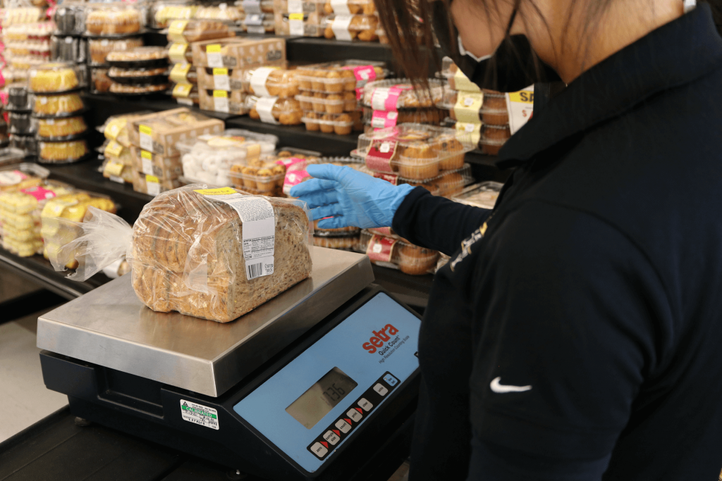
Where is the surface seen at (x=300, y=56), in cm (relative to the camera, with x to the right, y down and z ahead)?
(-31, -94, 297)

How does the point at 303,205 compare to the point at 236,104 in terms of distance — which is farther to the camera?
the point at 236,104

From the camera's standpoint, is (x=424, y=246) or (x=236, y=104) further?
(x=236, y=104)

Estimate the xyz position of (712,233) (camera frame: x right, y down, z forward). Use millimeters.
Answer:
(298, -6, 493)

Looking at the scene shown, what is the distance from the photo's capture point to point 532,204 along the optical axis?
19.2 inches

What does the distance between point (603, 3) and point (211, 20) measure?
2.97 m

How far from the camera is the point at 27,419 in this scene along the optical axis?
209 centimetres

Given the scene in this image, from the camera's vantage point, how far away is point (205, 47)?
293 cm

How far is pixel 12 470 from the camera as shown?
35.4 inches

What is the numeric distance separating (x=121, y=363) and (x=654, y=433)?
0.77 meters

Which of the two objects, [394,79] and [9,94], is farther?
[9,94]

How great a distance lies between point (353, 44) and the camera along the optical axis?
105 inches

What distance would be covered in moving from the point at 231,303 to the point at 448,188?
1.24 metres

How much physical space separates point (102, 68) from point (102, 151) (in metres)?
0.60

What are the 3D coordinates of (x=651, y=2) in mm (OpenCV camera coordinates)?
(263, -216, 527)

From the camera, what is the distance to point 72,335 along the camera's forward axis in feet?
3.21

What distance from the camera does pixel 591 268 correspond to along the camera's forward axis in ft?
1.48

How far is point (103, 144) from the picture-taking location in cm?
318

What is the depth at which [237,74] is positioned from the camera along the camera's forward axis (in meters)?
2.81

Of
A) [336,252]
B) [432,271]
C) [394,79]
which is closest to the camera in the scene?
[336,252]

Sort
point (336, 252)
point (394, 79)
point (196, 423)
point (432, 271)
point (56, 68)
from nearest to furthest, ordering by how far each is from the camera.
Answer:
point (196, 423) < point (336, 252) < point (432, 271) < point (394, 79) < point (56, 68)

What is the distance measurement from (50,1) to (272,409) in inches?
156

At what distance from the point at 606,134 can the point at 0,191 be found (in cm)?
297
